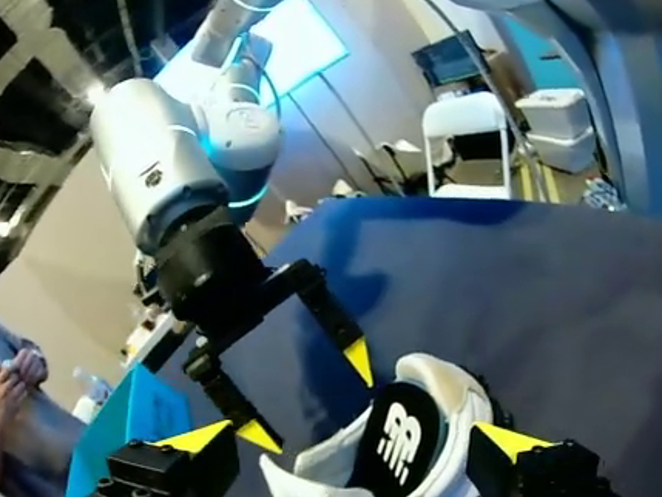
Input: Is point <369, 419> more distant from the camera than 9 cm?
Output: yes
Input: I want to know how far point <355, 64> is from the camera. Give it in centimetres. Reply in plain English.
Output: Relative to the camera, point <355, 64> sits at a depth of 215.4 cm.
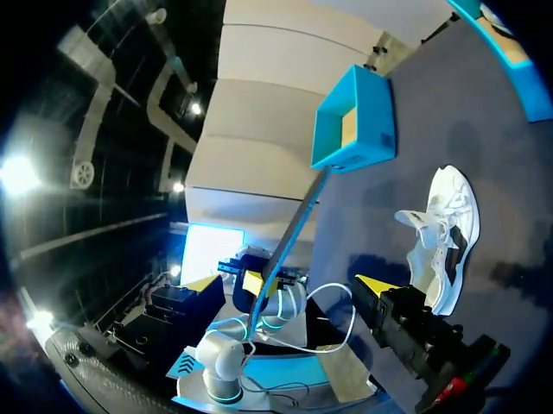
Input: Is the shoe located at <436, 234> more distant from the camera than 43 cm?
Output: no
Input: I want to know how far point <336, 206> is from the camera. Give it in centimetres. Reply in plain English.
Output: Relative to the camera, point <336, 206> sits at a depth of 80.0 cm.
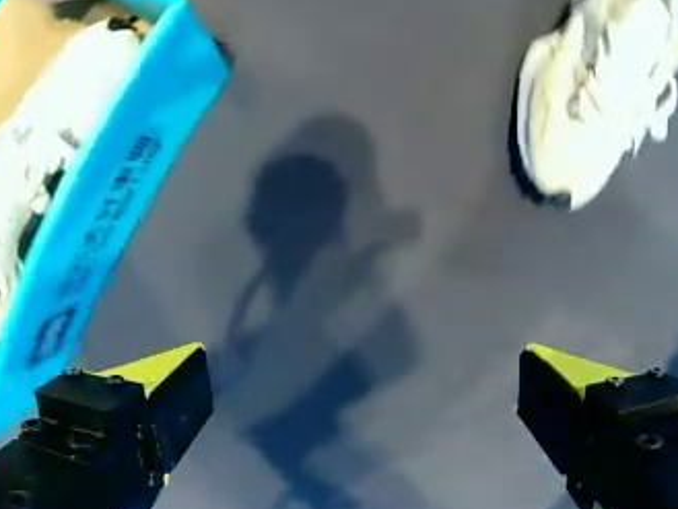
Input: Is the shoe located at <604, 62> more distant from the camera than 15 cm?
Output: yes
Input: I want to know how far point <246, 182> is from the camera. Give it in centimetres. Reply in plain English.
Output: Relative to the camera, point <246, 182> sits at a depth of 34.9 cm.
